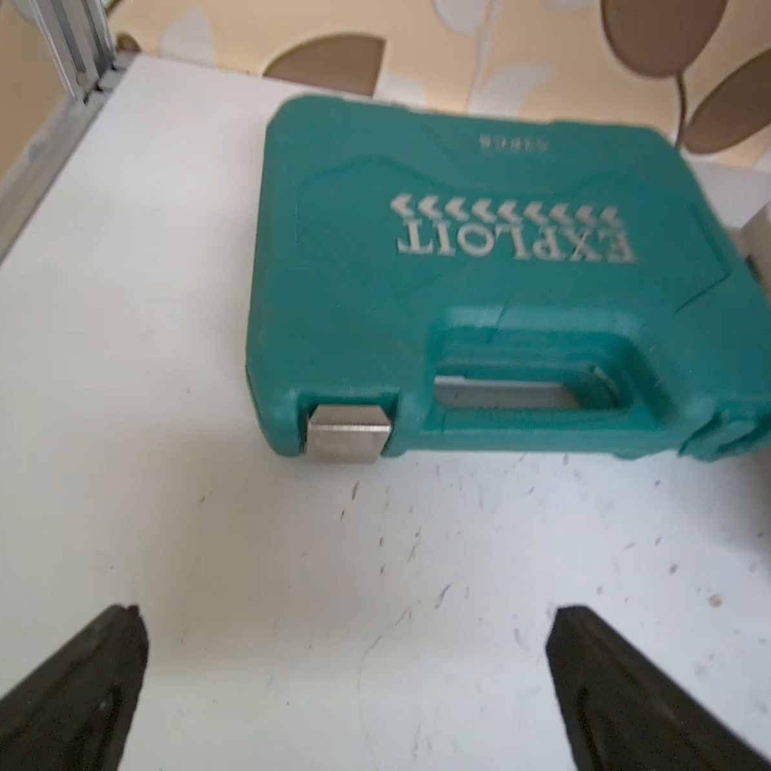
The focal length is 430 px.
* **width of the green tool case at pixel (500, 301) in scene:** 23.6 cm.
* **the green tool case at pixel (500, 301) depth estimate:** 18.5 cm.
